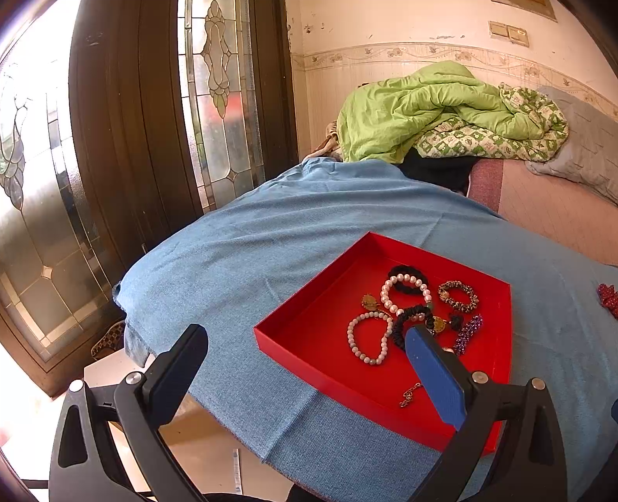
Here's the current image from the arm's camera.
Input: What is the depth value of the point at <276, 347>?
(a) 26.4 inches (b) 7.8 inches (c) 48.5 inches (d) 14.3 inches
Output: (b)
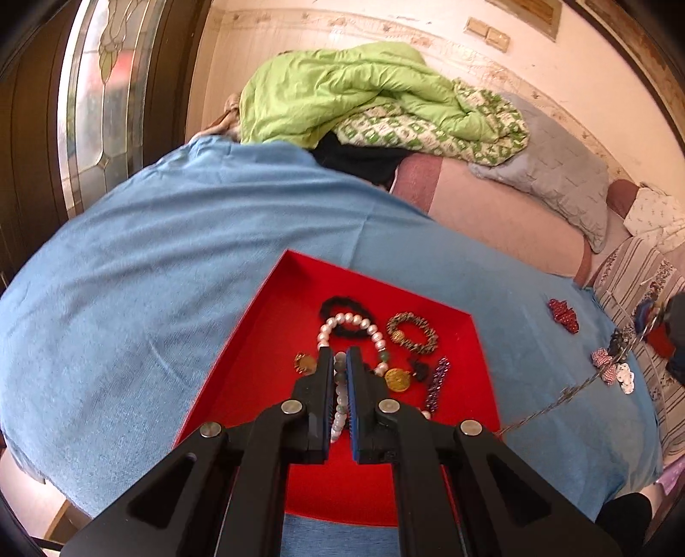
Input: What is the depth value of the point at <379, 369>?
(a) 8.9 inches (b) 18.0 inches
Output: (a)
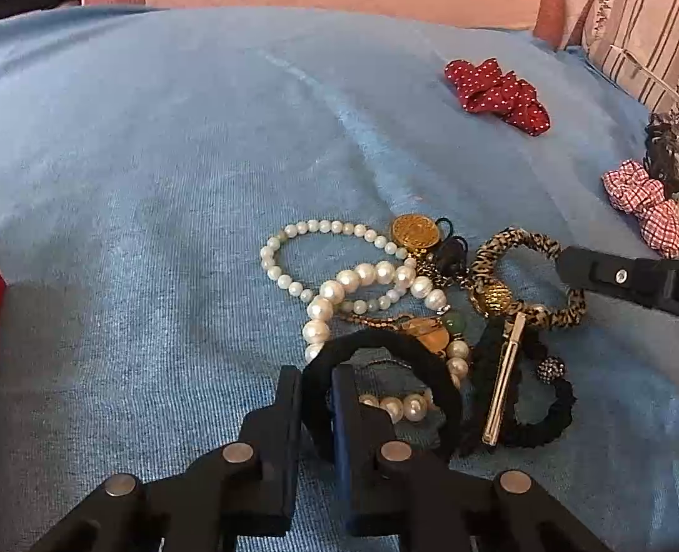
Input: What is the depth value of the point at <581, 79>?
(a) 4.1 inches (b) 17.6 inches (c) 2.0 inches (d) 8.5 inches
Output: (b)
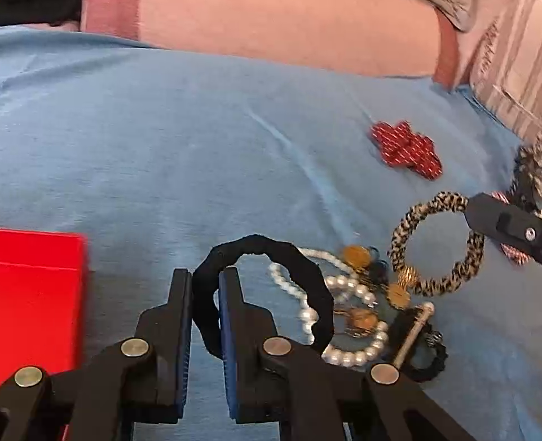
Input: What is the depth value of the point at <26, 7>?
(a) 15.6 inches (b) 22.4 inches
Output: (a)
